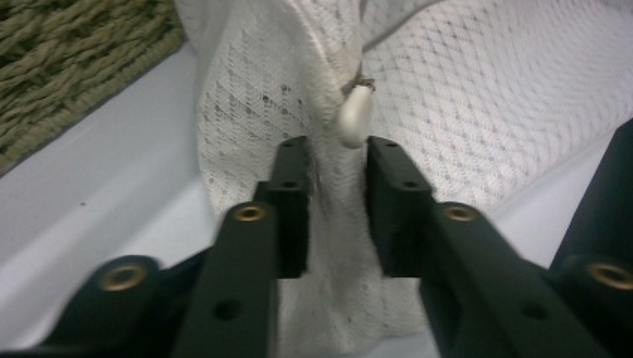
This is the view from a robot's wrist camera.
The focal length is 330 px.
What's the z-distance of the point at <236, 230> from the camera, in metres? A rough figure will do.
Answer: 0.06 metres
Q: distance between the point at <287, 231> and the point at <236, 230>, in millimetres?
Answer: 14 millimetres
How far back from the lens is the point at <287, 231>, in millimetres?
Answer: 73 millimetres
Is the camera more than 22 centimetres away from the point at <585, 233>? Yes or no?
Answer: No
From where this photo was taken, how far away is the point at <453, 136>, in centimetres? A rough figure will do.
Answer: 12 centimetres
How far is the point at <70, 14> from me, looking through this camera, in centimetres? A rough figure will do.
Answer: 11 centimetres
